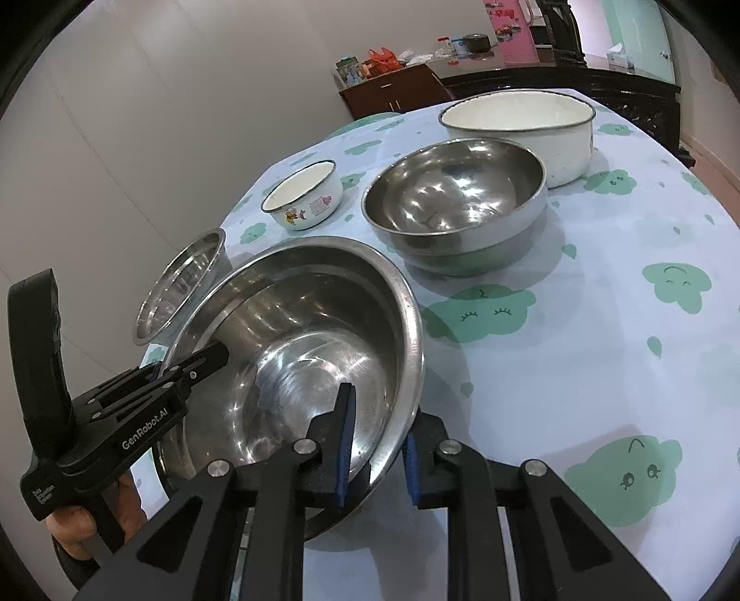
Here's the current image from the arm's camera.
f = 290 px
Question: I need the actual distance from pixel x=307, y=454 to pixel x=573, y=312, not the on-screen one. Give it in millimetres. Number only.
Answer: 157

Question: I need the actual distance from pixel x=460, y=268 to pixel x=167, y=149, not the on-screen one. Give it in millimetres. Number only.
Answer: 964

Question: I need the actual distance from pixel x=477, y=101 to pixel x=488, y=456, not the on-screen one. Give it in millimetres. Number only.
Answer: 345

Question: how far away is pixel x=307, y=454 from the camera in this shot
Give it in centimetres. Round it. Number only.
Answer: 8

